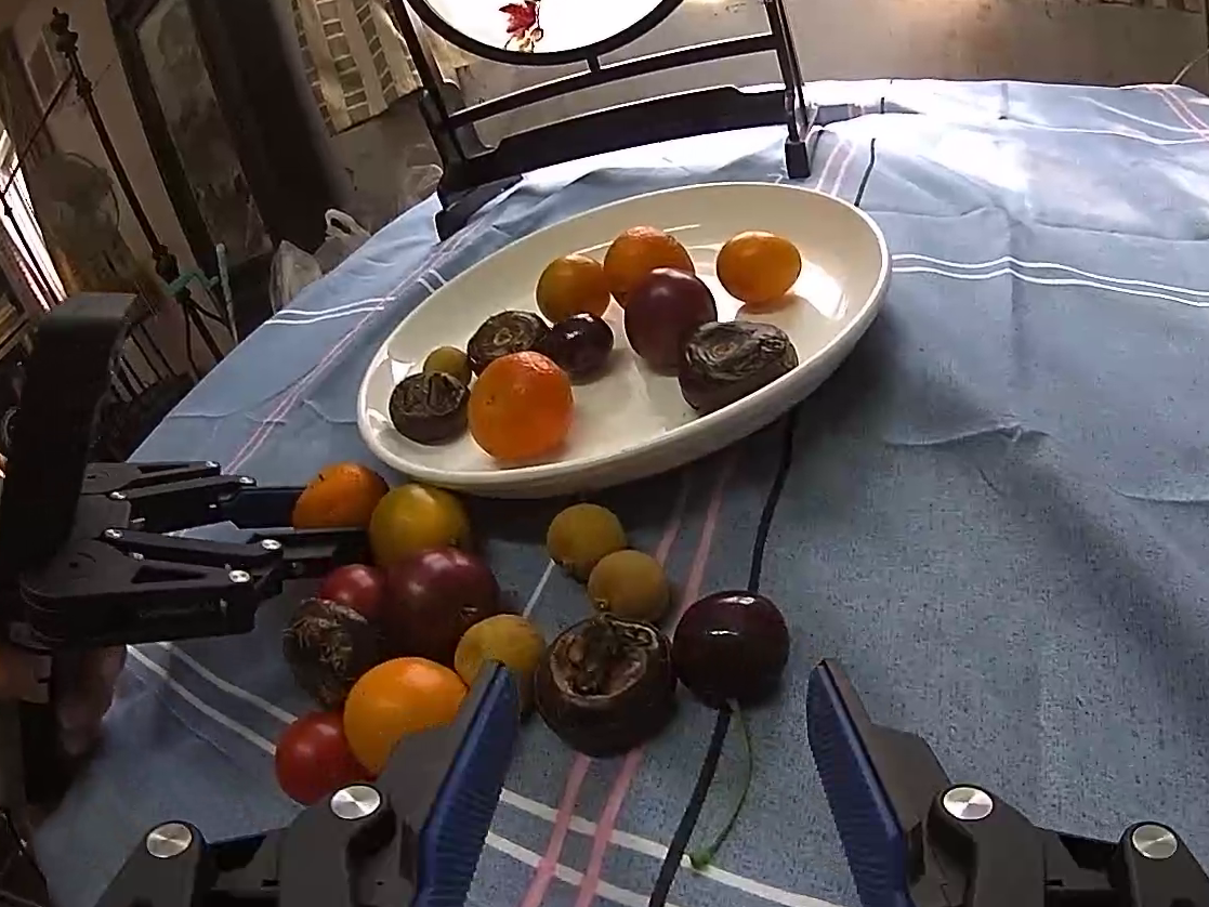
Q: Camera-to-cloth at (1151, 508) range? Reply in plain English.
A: Roughly 16.6 cm.
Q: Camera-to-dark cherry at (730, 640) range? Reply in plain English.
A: Roughly 16.1 cm.
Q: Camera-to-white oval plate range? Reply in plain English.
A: Roughly 36.4 cm.
